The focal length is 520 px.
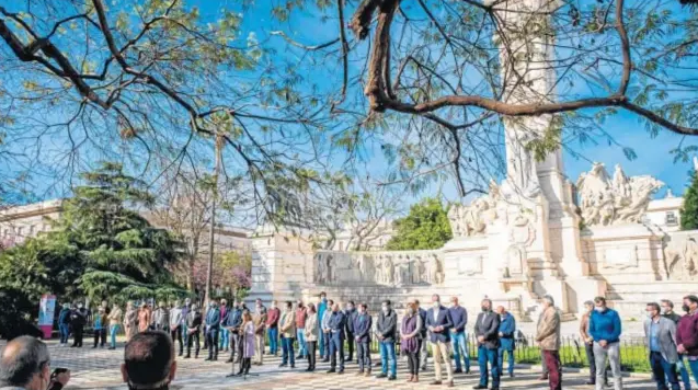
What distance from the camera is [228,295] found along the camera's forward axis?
3376cm

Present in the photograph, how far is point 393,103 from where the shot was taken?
4.70m

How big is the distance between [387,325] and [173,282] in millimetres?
18133

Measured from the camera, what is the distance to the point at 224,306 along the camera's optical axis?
14.2 meters

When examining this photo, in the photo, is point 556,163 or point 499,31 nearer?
point 499,31

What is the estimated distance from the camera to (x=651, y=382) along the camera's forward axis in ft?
29.6

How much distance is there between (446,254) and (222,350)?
11008mm

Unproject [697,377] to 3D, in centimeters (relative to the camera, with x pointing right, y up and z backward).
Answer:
(469, -246, -705)

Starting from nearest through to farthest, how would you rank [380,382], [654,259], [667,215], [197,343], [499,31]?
1. [499,31]
2. [380,382]
3. [197,343]
4. [654,259]
5. [667,215]

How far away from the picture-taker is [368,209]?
722 cm

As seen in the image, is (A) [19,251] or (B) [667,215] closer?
(A) [19,251]

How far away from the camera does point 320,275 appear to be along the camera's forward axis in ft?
78.1

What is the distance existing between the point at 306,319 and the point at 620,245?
1372 centimetres

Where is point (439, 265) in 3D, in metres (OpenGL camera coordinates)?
(4.18, -3.25, -24.09)

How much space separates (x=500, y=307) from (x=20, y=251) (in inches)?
809

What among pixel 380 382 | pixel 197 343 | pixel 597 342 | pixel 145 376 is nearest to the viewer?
pixel 145 376

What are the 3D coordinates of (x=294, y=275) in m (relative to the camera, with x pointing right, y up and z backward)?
(-2.35, -3.46, -22.49)

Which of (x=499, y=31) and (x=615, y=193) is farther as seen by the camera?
(x=615, y=193)

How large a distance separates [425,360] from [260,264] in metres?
11.3

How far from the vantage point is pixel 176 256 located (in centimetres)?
2595

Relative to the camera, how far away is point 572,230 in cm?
2071

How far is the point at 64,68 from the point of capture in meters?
5.64

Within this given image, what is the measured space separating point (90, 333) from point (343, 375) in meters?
17.3
